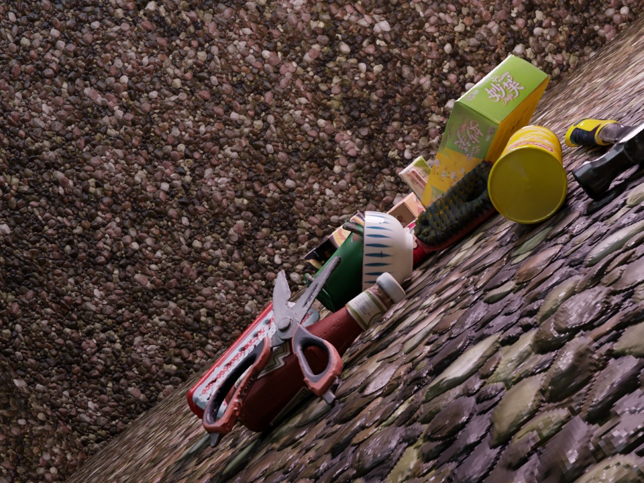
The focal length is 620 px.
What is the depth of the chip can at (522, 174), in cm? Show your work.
Opposite edges: (527, 125), (527, 224)
Actual size across the view ~ 10.4 cm
Size in the image = 224 - 125 = 99 px
Depth = focal length * actual size / size in the image = 620 * 10.4 / 99 = 65.1 cm
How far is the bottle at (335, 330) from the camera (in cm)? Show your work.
Opposite edges: (224, 406), (401, 287)
Actual size across the view ~ 21.9 cm
Size in the image = sqrt((401 - 224)**2 + (406 - 287)**2) = 213 px
Depth = focal length * actual size / size in the image = 620 * 21.9 / 213 = 63.7 cm
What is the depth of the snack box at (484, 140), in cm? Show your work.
Opposite edges: (537, 67), (420, 201)
Actual size across the view ~ 25.9 cm
Size in the image = sqrt((537 - 420)**2 + (201 - 67)**2) = 178 px
Depth = focal length * actual size / size in the image = 620 * 25.9 / 178 = 90.2 cm
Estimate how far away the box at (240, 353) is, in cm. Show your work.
Opposite edges: (190, 409), (313, 308)
Actual size across the view ~ 22.9 cm
Size in the image = sqrt((313 - 190)**2 + (409 - 308)**2) = 159 px
Depth = focal length * actual size / size in the image = 620 * 22.9 / 159 = 89.3 cm
